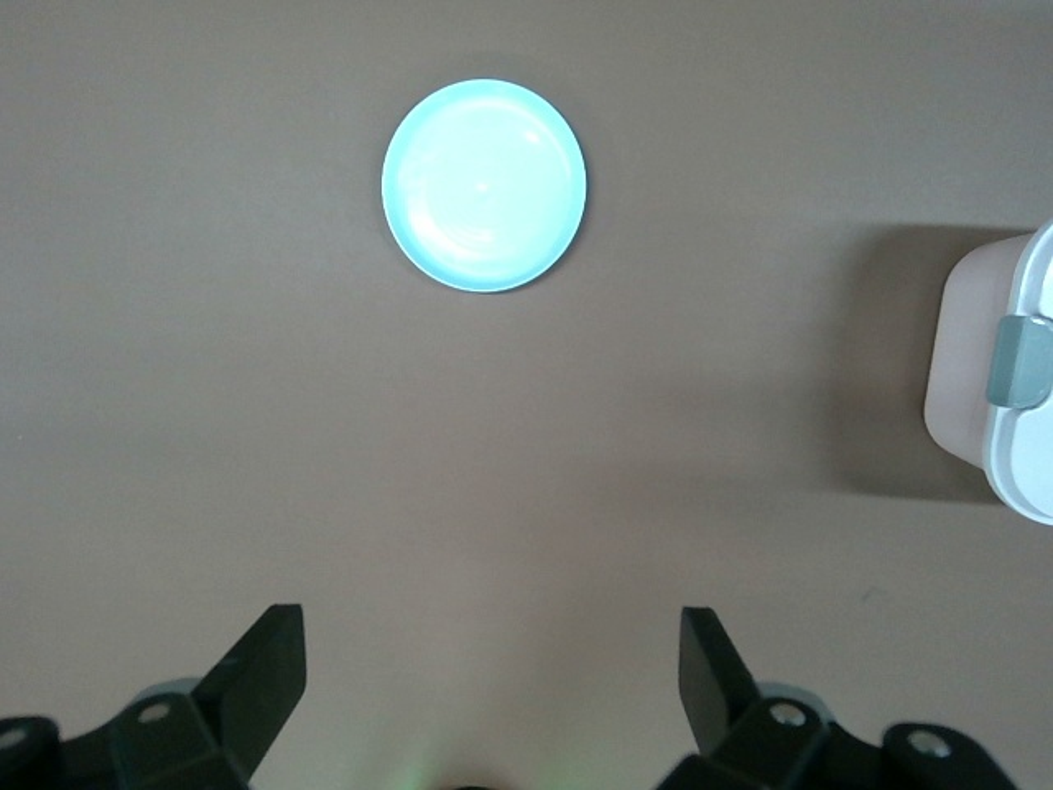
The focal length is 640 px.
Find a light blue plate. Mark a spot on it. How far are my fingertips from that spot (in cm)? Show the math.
Where the fingertips would meet: pixel (491, 643), depth ≈ 16.4 cm
Light blue plate: pixel (484, 165), depth ≈ 57.7 cm
Ahead = object depth - fingertip depth = 57.7 - 16.4 = 41.3 cm
Right of the fingertips ≈ -3.2 cm
Down from the fingertips ≈ -27.7 cm
Total distance = sqrt(ahead^2 + right^2 + down^2) = sqrt(41.3^2 + (-3.2)^2 + (-27.7)^2) = 49.8 cm
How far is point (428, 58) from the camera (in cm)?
57.2
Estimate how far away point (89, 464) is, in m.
0.649
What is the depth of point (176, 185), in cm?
59.9
